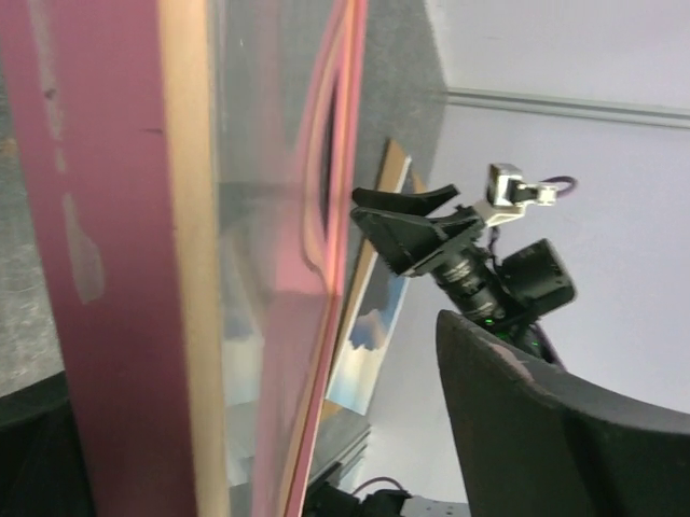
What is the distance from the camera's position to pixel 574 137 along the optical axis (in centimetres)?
93.2

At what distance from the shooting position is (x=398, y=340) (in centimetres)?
99.7

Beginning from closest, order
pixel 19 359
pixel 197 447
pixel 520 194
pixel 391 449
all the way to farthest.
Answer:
1. pixel 197 447
2. pixel 19 359
3. pixel 520 194
4. pixel 391 449

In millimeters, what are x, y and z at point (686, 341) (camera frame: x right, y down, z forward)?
(597, 147, 847)

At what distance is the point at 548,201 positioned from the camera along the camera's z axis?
0.488m

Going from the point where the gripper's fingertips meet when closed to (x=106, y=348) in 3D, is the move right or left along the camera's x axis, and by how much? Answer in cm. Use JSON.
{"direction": "left", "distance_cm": 2.3}

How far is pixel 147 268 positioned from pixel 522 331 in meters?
0.503

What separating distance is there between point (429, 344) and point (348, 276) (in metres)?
0.428

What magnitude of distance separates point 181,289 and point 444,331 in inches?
3.63

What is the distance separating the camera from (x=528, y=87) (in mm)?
914

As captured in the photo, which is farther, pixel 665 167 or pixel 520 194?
pixel 665 167

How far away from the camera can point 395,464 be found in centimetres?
99.1

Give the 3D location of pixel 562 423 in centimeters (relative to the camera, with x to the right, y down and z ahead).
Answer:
(3.3, 2.6, 7.4)

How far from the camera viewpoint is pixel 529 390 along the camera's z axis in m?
0.084

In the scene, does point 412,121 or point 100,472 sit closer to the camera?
point 100,472

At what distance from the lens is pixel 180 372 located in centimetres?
6.5

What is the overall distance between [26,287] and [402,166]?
598 millimetres

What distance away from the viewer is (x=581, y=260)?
91.0 cm

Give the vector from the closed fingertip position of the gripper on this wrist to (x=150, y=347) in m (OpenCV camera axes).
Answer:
(-0.016, -0.006, -0.085)

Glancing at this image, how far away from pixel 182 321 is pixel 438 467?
1.014 metres

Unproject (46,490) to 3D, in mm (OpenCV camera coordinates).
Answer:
(-45, 35, 67)

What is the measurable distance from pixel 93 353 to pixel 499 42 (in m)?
0.847

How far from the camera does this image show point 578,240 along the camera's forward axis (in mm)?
915

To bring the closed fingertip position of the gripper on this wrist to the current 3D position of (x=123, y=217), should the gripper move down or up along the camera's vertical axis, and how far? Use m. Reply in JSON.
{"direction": "up", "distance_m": 0.024}

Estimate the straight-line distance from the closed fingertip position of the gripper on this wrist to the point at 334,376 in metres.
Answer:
0.528

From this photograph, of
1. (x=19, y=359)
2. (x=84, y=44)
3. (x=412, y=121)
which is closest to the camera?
(x=84, y=44)

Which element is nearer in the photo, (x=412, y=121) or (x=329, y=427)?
(x=329, y=427)
